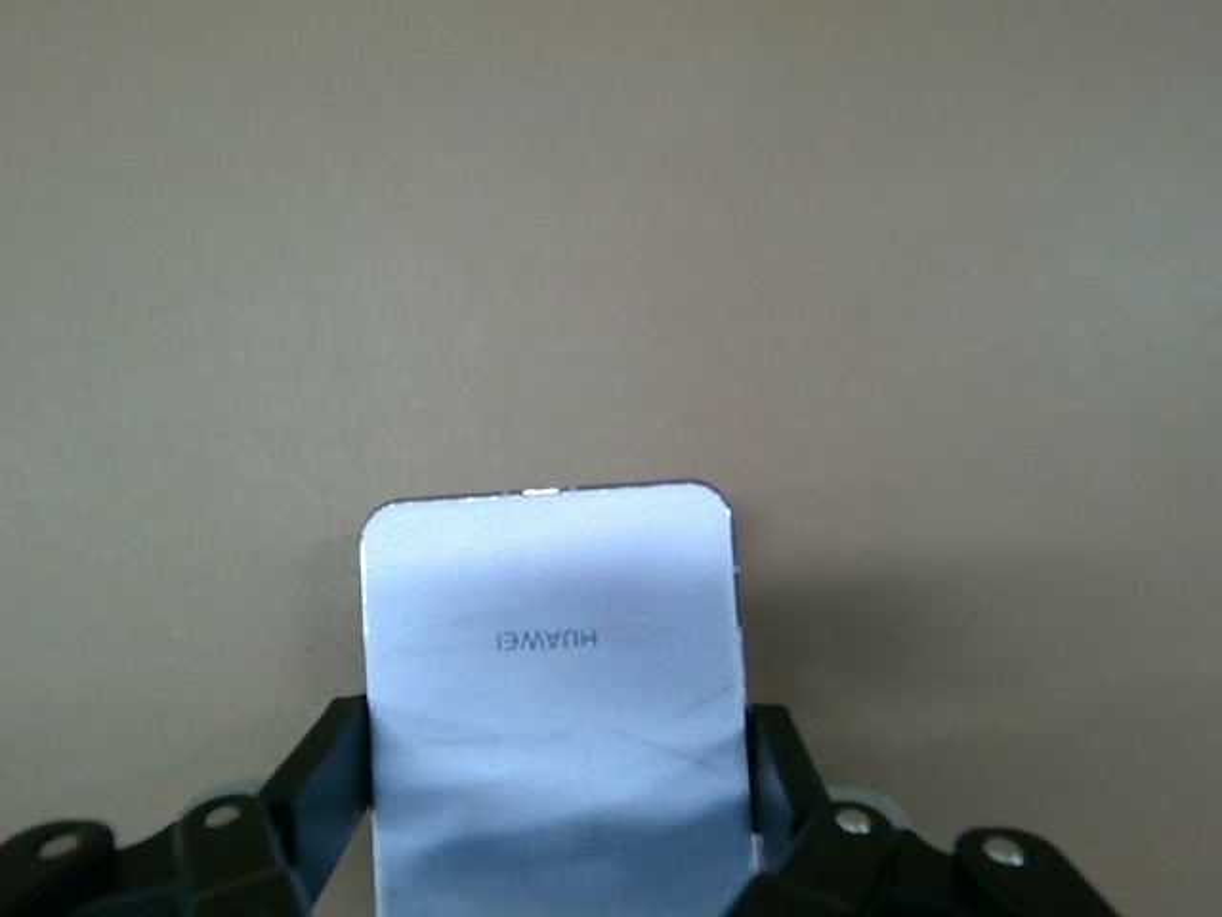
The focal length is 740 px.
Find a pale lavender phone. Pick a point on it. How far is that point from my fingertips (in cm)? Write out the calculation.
Where the fingertips would meet: at (567, 730), depth: about 16.4 cm
Pale lavender phone: at (558, 686), depth: about 14.4 cm
Forward = object depth - fingertip depth = 14.4 - 16.4 = -2.0 cm
Right of the fingertips: about 0.0 cm
Down from the fingertips: about -1.6 cm
Distance = sqrt(forward^2 + right^2 + down^2) = sqrt((-2.0)^2 + 0.0^2 + (-1.6)^2) = 2.6 cm
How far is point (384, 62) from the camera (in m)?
0.192
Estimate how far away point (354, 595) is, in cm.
18.2
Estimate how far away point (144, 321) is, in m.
0.185
